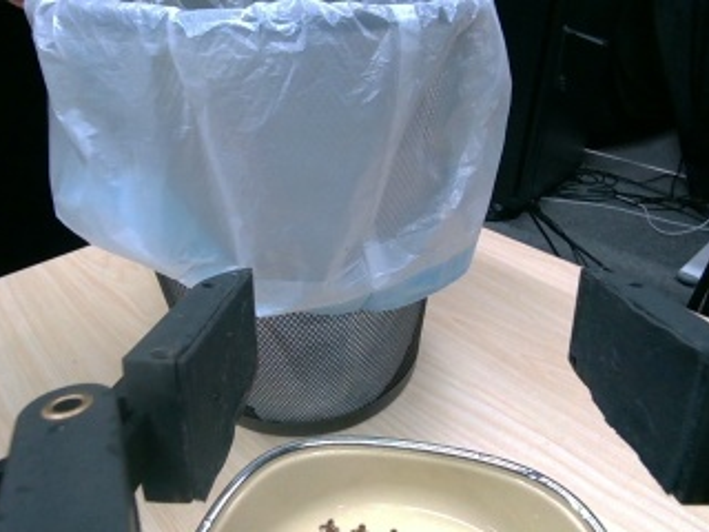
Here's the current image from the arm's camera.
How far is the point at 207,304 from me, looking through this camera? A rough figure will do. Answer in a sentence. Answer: The camera is separated from the point at 207,304 by 8cm.
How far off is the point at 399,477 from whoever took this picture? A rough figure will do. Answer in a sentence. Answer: Along the camera's viewing axis, the point at 399,477 is 19cm out.
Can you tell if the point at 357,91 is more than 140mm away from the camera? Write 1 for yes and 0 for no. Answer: 1
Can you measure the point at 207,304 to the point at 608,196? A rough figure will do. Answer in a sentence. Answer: The point at 608,196 lies at a distance from the point at 207,304 of about 235cm.
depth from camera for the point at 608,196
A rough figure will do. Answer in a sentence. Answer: The point at 608,196 sits 210cm from the camera.
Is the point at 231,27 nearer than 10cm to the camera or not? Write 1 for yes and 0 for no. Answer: 0
